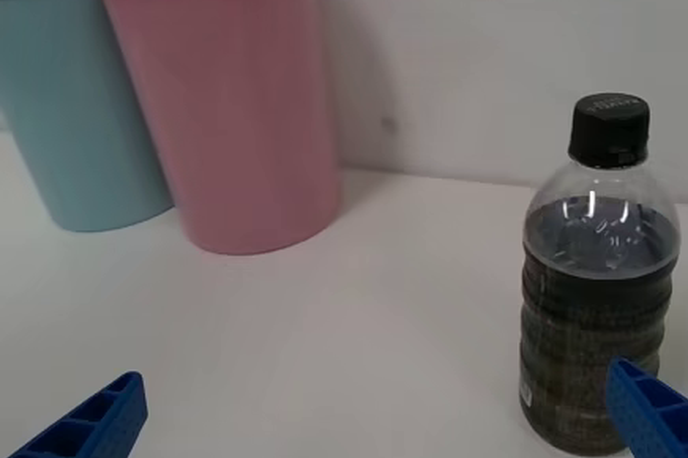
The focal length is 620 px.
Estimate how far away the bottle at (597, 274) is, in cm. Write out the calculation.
True size ~ 6.4 cm
Endpoints: (523, 272), (671, 276)
Apparent size = sqrt((671 - 523)**2 + (276 - 272)**2) = 148 px
Distance = focal length * true size / apparent size = 620 * 6.4 / 148 = 26.8 cm
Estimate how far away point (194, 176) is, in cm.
49.3
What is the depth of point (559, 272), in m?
0.271
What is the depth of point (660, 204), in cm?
26.7
